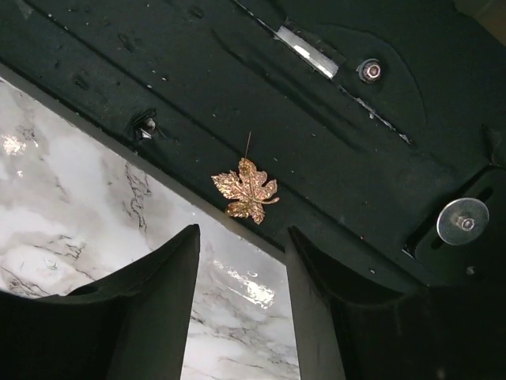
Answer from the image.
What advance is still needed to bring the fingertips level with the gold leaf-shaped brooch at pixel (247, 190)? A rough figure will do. 4 cm
